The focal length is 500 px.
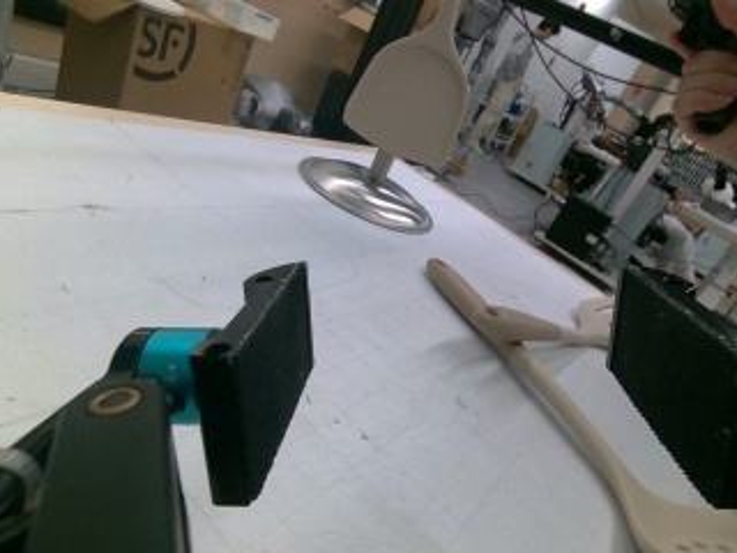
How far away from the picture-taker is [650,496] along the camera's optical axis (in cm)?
25.5

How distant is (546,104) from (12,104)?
14.964ft

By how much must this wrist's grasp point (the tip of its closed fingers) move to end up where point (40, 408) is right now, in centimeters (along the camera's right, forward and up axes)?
(-12.9, 6.5, -3.7)

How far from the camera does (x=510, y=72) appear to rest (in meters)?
4.084

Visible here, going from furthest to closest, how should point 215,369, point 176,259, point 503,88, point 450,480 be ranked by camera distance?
point 503,88, point 176,259, point 450,480, point 215,369

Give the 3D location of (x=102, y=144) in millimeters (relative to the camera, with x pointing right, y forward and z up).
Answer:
(-184, 364, 92)

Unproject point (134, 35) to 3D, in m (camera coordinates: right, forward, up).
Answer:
(-0.694, 1.556, 0.721)

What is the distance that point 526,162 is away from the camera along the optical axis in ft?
14.657

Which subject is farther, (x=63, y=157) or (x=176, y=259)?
(x=63, y=157)

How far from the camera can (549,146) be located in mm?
4321

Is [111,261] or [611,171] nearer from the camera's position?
[111,261]

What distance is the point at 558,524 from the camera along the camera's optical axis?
8.89 inches

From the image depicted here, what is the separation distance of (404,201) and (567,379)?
0.258 m

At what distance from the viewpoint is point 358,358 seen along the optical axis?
27.4 centimetres

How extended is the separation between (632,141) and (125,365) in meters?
3.830

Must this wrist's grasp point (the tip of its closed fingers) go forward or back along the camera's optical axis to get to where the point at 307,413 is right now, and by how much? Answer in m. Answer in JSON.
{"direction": "forward", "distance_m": 0.111}

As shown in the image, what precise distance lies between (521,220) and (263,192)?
126.68 inches

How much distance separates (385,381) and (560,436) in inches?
4.52

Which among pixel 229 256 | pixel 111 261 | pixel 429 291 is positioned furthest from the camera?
pixel 429 291

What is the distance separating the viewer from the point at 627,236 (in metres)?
3.142

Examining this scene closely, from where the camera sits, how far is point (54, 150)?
32.8 cm

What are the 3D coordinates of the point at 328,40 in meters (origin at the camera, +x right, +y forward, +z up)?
(-0.251, 3.236, 1.517)

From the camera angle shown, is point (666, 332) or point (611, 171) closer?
point (666, 332)

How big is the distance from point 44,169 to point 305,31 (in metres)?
3.123

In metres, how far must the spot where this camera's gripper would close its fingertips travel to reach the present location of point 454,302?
0.265

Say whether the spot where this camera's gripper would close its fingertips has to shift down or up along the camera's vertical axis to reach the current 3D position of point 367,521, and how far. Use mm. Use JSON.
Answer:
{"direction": "down", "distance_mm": 85}

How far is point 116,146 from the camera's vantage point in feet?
1.217
